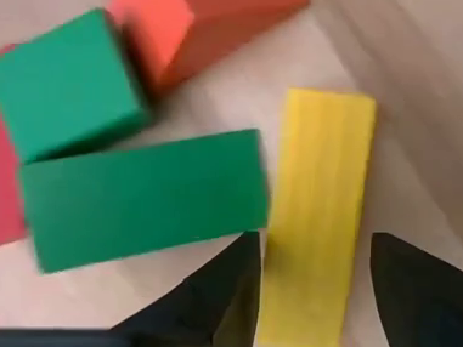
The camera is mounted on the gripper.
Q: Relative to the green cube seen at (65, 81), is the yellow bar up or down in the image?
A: down
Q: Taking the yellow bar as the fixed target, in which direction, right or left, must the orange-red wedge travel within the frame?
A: right
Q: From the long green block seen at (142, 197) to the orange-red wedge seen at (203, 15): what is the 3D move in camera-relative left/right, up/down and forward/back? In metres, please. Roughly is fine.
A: right: 0.02; up: 0.04; back: 0.02
